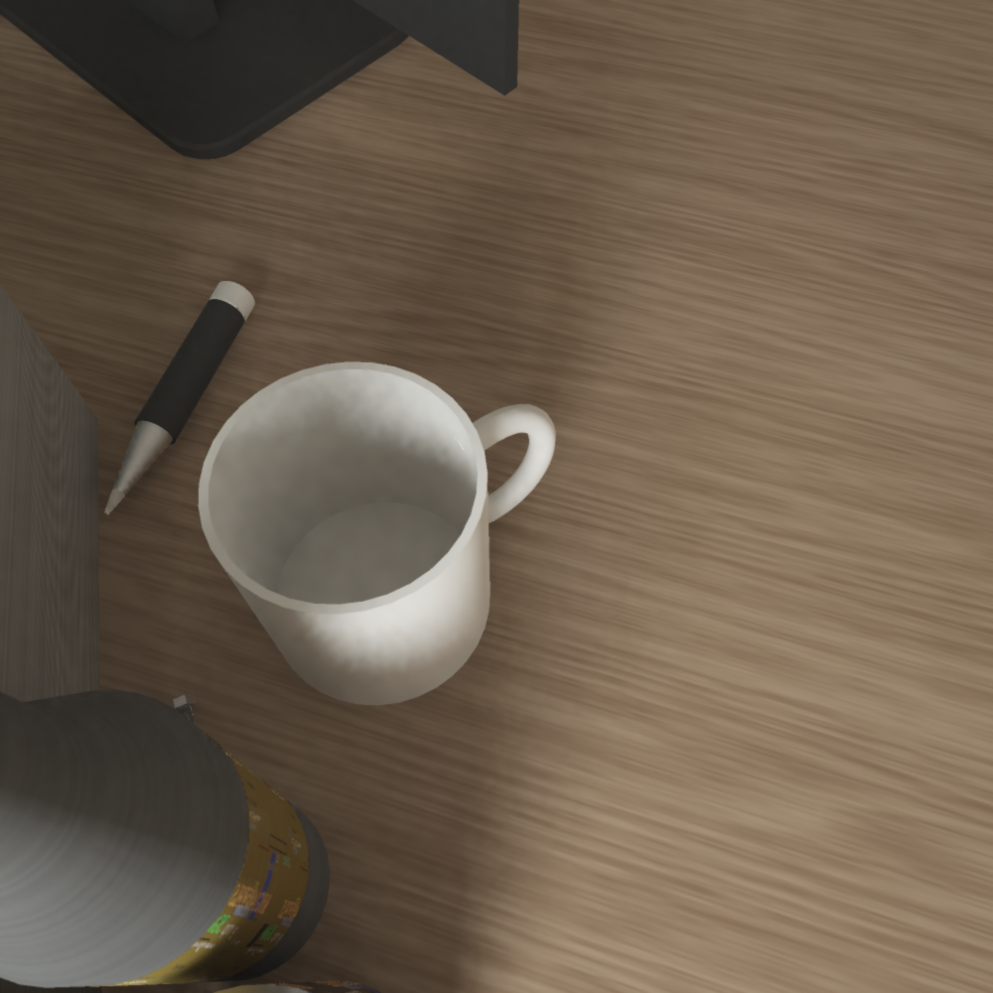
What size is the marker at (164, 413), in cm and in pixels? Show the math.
Physical size: about 12.2 cm
Edge pixels: (104, 513), (242, 287)
Size in pixels = sqrt((242 - 104)^2 + (513 - 287)^2) = 265 px
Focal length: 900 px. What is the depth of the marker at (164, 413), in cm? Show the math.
Depth = focal length * physical size / size in pixels = 900 * 12.2 / 265 = 41.4 cm
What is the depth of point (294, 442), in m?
0.320
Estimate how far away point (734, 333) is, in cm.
42.6
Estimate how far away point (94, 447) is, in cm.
39.3
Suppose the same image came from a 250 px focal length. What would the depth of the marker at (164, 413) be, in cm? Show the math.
Depth = focal length * physical size / size in pixels = 250 * 12.2 / 265 = 11.5 cm
